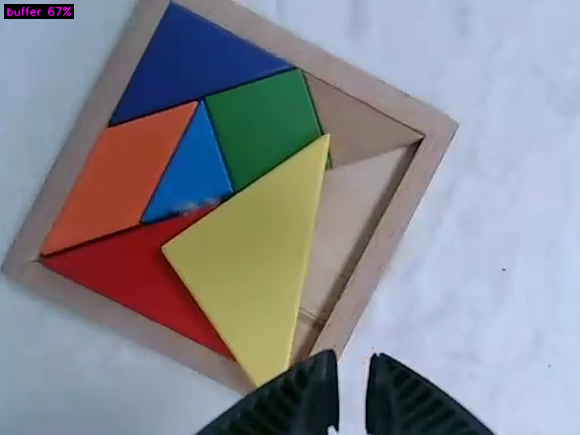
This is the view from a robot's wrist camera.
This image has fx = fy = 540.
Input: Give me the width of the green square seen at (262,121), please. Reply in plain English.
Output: Edge to edge, the green square seen at (262,121) spans 3.5 centimeters.
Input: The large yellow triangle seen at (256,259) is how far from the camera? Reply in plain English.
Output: The estimated depth of the large yellow triangle seen at (256,259) from the camera is 19.2 centimeters.
